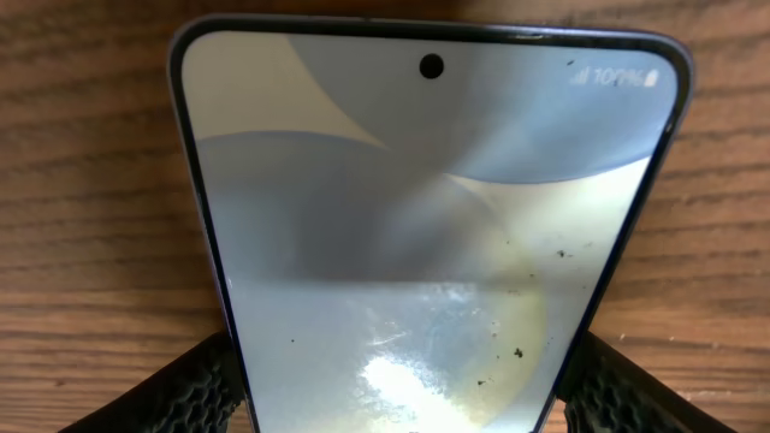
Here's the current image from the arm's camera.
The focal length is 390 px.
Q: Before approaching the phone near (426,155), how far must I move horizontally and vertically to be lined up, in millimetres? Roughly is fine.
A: right: 8 millimetres and up: 53 millimetres
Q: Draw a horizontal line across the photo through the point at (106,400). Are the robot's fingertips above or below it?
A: above
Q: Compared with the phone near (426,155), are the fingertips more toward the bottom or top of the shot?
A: bottom
